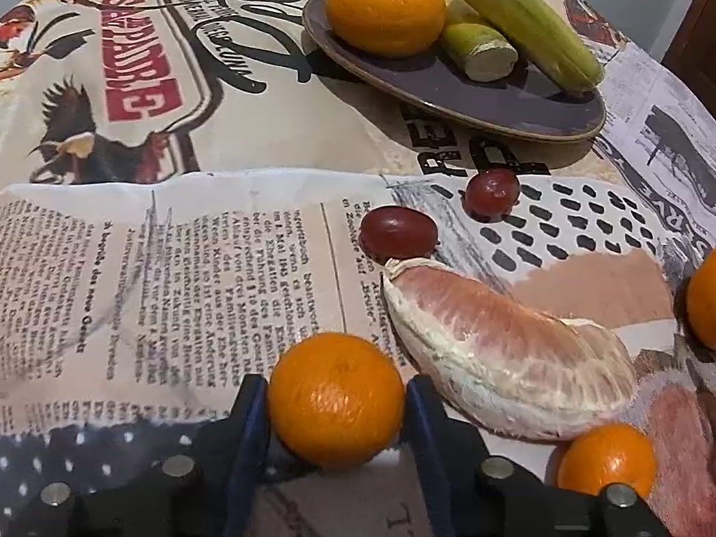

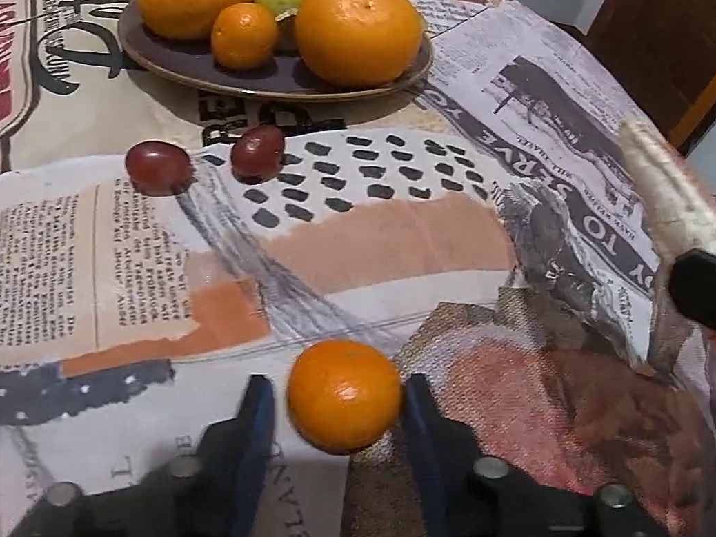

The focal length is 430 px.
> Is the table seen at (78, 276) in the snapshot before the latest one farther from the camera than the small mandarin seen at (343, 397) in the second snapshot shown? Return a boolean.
true
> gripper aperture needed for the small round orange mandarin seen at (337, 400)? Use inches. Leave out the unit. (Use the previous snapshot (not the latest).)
1.4
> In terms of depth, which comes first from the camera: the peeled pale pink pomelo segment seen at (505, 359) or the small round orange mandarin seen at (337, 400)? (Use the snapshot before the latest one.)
small round orange mandarin
